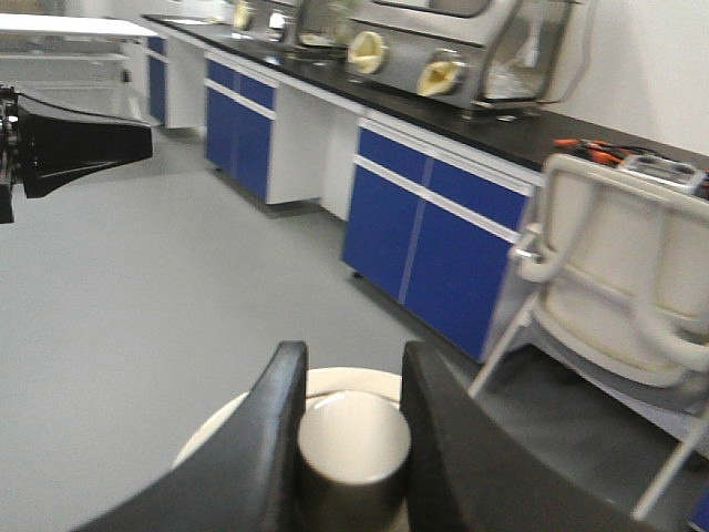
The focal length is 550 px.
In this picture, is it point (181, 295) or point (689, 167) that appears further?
point (181, 295)

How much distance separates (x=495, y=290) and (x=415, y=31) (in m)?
0.956

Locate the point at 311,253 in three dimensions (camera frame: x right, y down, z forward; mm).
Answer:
(-183, 10, 2460)

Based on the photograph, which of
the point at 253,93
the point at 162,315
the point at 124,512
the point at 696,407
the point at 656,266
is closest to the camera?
the point at 124,512

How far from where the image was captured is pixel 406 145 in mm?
1828

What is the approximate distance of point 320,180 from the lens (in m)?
2.832

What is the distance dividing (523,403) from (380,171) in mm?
915

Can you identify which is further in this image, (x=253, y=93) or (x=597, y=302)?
(x=253, y=93)

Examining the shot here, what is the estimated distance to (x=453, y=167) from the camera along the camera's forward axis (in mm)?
1676

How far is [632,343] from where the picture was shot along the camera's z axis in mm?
1157

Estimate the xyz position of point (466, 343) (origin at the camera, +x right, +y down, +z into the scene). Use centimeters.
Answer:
(37.2, 29.8, 176.9)

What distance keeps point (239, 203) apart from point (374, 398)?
2855 millimetres

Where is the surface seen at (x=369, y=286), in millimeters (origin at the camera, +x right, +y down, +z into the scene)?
(71, 147, 2246)

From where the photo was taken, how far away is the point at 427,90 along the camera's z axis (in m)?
1.861

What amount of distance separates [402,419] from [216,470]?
0.039 meters

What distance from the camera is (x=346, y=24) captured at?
2761mm

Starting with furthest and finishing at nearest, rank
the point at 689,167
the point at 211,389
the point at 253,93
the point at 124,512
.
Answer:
the point at 253,93, the point at 211,389, the point at 689,167, the point at 124,512

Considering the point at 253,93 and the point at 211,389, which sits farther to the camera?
the point at 253,93

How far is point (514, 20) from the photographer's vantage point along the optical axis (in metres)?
1.749

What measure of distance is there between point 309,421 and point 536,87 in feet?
6.842

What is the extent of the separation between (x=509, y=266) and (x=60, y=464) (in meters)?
1.257

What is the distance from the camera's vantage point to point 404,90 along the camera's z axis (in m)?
2.008

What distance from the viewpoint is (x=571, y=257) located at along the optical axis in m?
1.197
